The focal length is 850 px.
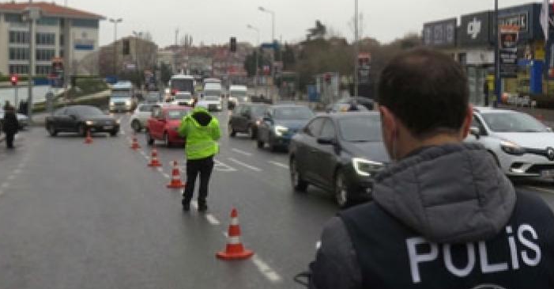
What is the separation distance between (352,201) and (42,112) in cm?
6570

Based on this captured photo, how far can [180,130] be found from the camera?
13.5 meters

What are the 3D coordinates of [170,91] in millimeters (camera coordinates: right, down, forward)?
(-8440, -4210, 69183)

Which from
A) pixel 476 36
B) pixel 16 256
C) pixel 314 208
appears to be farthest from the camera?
pixel 476 36

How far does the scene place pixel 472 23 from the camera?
199 ft

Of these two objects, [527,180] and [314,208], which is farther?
[527,180]

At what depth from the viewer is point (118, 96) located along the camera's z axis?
72774 mm

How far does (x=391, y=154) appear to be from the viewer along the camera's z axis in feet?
7.14

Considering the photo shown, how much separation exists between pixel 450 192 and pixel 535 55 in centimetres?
5306

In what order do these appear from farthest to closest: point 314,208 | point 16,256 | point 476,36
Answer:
point 476,36, point 314,208, point 16,256

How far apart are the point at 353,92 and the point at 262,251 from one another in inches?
2421

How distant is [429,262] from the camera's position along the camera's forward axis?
1.94 m

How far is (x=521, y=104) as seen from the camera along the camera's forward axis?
45344 mm

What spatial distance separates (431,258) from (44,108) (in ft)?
258

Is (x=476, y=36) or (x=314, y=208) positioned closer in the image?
(x=314, y=208)

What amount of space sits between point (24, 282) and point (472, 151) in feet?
23.6

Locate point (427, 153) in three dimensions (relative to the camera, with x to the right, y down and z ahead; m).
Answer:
(0.36, 0.02, 2.03)

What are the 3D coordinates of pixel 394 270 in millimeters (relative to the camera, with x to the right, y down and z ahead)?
(269, 287, 1926)

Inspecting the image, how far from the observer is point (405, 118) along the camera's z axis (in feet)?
6.89

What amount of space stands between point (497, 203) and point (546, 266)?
24 cm

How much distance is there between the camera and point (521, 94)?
1934 inches

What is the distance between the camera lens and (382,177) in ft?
6.68

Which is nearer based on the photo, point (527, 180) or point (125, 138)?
point (527, 180)
